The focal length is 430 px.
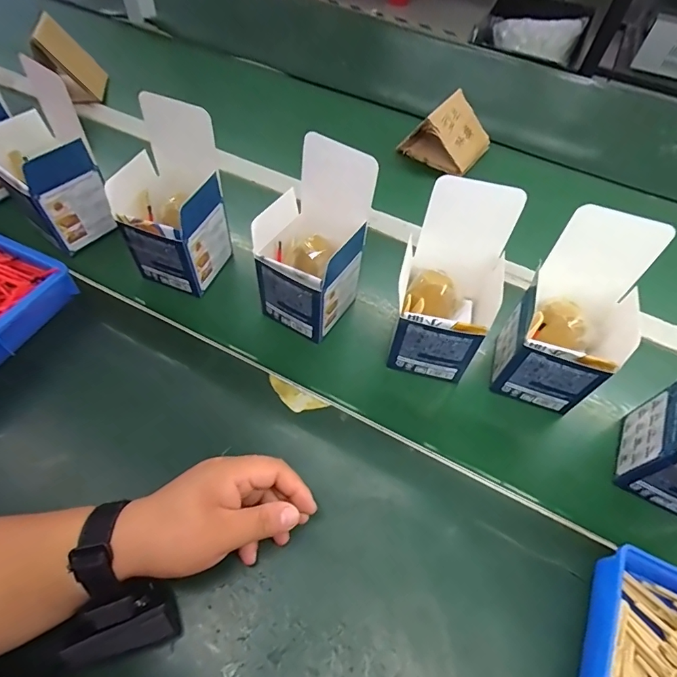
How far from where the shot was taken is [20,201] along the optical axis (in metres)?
0.550

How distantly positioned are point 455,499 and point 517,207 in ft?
0.881

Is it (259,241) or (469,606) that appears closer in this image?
(469,606)

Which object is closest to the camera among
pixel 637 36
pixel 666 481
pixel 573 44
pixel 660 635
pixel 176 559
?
pixel 176 559

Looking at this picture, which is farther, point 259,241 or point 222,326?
point 222,326

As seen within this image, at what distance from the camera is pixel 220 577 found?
349 mm

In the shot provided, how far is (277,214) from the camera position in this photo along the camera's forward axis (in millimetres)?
440

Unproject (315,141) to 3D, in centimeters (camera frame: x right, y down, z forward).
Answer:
(-2.2, -18.3, 40.1)

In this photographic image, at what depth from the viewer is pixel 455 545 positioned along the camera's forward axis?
1.233 feet

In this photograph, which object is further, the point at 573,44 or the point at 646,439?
the point at 573,44

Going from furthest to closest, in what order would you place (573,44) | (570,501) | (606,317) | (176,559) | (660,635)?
1. (573,44)
2. (570,501)
3. (606,317)
4. (660,635)
5. (176,559)

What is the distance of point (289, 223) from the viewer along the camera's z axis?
1.522 ft

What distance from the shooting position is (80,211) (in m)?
0.502

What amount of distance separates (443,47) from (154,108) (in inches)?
28.70

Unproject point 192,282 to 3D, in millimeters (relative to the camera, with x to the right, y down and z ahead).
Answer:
(-166, -64, 493)

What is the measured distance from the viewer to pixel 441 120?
2.112ft

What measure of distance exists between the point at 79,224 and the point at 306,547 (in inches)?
17.54

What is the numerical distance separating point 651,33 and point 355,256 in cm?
196.6

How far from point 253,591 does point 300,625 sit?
0.148ft

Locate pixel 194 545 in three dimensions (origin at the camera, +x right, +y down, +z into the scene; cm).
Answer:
(-10.1, 14.5, 30.2)

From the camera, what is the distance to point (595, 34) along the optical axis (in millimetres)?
2067

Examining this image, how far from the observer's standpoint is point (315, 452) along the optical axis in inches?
16.70

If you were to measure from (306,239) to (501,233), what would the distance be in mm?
197
